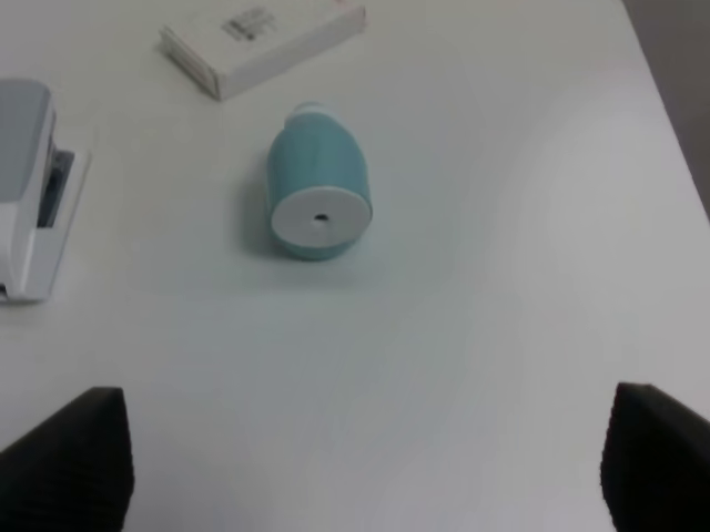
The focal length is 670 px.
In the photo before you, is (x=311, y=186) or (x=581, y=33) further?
(x=581, y=33)

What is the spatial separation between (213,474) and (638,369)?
25.4cm

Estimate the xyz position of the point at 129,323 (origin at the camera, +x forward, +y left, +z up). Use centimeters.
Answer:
(40.9, 13.6, -3.2)

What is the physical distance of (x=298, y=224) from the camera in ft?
1.293

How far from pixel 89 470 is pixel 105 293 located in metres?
0.339

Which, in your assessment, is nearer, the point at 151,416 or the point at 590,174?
the point at 151,416

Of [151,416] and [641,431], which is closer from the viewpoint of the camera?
[641,431]

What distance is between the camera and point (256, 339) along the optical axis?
0.408 meters

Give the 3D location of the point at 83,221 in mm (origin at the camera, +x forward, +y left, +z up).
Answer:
(452, 181, 33)

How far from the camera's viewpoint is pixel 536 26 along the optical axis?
23.93 inches

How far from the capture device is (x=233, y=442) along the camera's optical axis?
369mm

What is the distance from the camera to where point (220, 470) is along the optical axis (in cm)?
35.9

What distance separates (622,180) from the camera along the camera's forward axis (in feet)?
1.631

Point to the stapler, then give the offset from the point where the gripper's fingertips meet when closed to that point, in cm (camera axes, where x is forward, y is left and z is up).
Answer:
(28,188), offset (26.1, 18.7, 7.7)

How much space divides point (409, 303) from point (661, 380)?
0.510ft

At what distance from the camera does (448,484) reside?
1.177 ft

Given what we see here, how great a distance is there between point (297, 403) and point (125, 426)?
273mm

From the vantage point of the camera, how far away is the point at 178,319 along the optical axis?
1.355 ft

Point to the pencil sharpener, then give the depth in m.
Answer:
[318,196], 0.375 m
